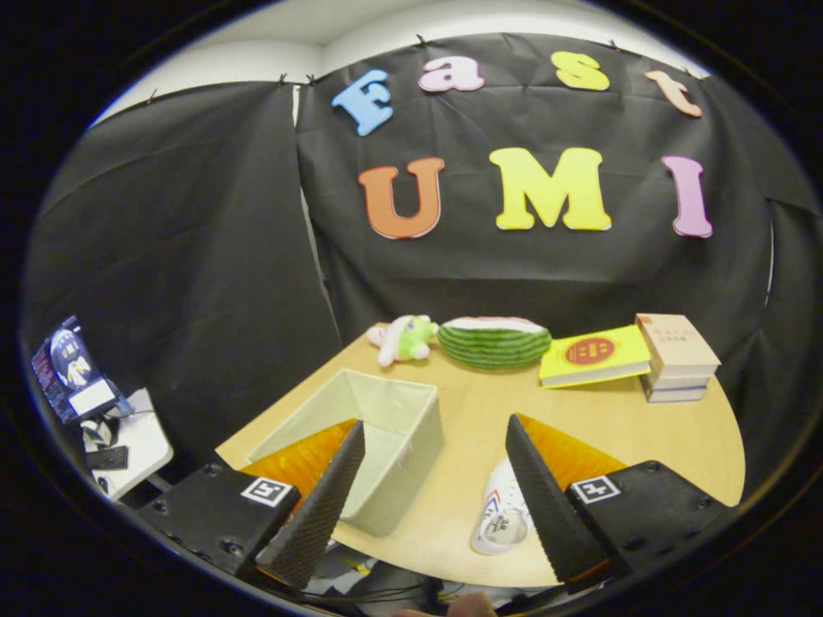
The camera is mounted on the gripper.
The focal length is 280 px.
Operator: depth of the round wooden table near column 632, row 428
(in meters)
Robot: 0.41
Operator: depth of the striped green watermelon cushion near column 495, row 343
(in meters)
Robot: 0.65
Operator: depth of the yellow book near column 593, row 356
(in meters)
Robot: 0.58
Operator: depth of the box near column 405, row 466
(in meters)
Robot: 0.33
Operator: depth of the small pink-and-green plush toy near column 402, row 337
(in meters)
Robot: 0.74
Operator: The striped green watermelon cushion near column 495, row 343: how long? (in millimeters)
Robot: 287
